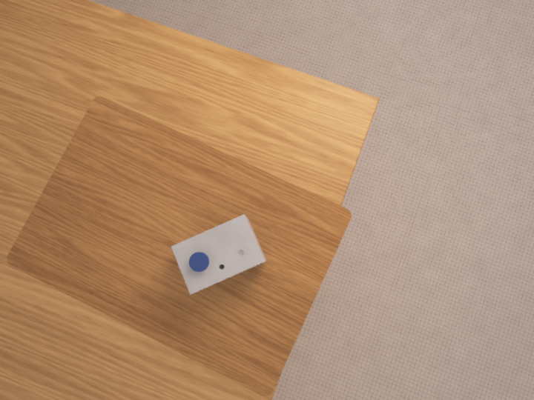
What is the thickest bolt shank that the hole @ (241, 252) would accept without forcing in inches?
~0.4 inches
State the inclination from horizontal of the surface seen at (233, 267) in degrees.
~0 degrees
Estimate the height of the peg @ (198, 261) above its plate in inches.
~0.3 inches
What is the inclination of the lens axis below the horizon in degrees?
~82 degrees
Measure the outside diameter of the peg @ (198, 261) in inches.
~1.2 inches
